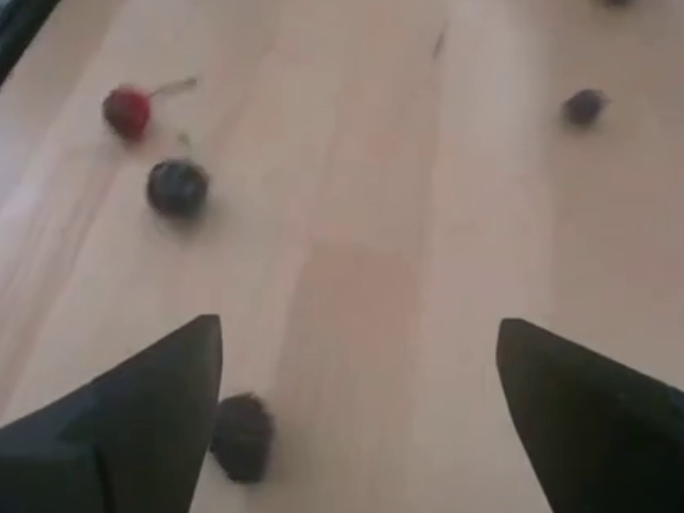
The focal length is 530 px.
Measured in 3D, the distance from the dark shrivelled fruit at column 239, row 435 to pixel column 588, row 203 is 16 centimeters.
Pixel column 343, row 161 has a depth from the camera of 23 centimeters.
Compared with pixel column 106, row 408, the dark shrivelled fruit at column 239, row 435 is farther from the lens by 9 centimeters.
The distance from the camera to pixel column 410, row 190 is 22 centimeters.
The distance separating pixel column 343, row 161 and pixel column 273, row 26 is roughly 11 centimeters.
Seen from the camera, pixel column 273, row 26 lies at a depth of 29 centimeters.
